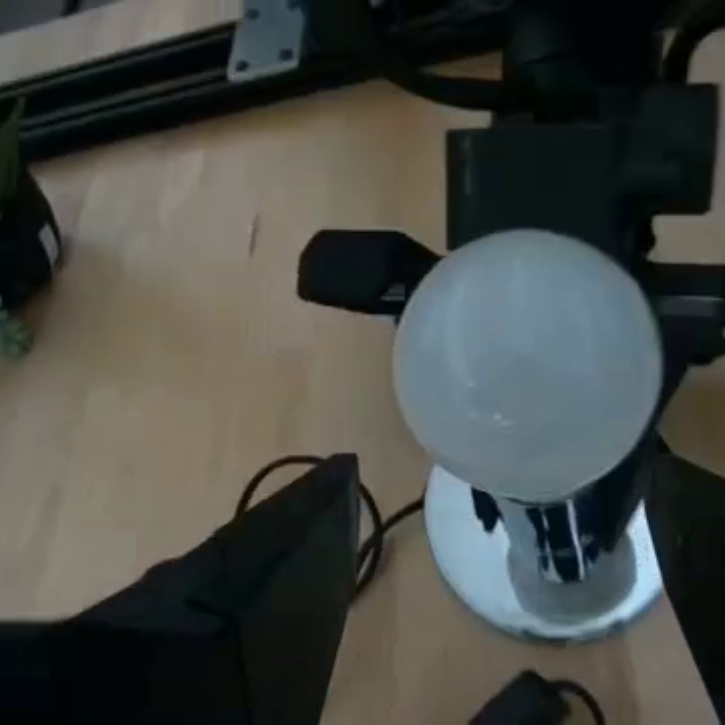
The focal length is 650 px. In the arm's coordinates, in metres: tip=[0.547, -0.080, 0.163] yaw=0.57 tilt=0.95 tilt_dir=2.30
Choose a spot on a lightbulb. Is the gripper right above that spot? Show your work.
Lightbulb: pixel (528, 363)
Going straight down, the gripper lands at: (562, 649)
Error right in the image ≈ 0.006 m (as if seen from straight overhead; perspective puts the point's pixel left of the landing spot)
Error up in the image ≈ 0.027 m
Image right, in the arm's axes = (cos(yaw), sin(yaw)) = (cos(0.57), sin(0.57)) = (0.842, 0.540)
Image up, in the arm's axes = (-sin(yaw), cos(yaw)) = (-0.540, 0.842)
Move = error right * image right + error up * image up = 0.006 * (0.842, 0.540) + 0.027 * (-0.540, 0.842) = (-0.010, 0.026) m
Goal = tip + move = (0.547, -0.080) + (-0.010, 0.026) = (0.537, -0.054) m
Distance to move = sqrt((-0.010)^2 + 0.026^2) = 0.028 m
Lined up (within 0.02 m)? 0.028 >= 0.02, so no
